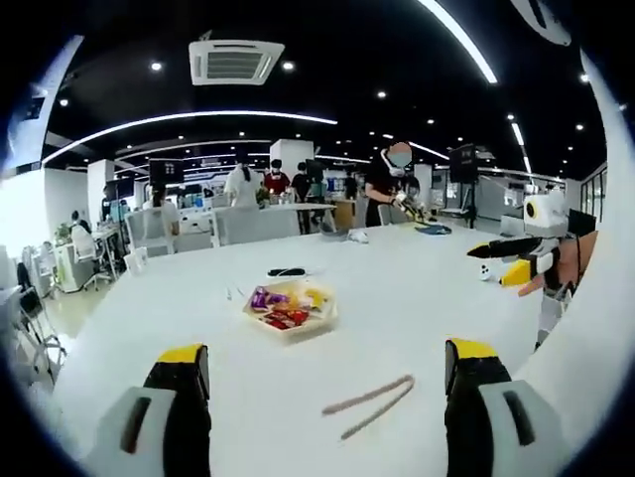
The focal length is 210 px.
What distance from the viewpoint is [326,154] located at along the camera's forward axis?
4.987 meters

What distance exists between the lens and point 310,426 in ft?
0.618
